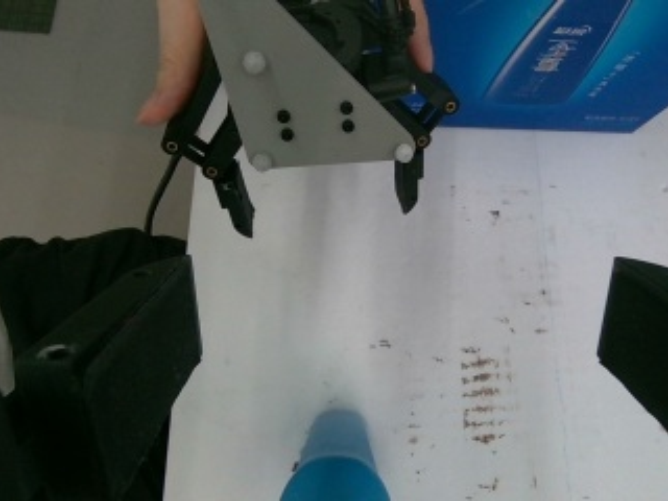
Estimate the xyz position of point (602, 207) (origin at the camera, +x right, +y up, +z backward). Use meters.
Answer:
(0.231, 0.037, -0.378)

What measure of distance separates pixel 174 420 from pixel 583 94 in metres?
0.398

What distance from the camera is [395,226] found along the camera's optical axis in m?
0.379

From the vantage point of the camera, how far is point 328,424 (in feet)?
1.030

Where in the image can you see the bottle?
[337, 460]

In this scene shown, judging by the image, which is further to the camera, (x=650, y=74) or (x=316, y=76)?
(x=650, y=74)

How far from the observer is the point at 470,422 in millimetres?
342

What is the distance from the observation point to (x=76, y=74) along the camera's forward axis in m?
1.188

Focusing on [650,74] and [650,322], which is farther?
[650,74]

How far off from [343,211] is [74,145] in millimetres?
1026

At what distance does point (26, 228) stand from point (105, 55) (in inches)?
19.02

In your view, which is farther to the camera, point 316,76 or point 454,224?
point 454,224

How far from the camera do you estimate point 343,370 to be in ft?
1.162

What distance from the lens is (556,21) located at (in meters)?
0.263

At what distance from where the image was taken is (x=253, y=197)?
0.389m

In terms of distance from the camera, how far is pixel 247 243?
0.380 metres

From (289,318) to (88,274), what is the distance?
10.11 inches

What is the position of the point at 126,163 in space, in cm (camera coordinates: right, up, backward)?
(-50.4, 21.1, -112.8)
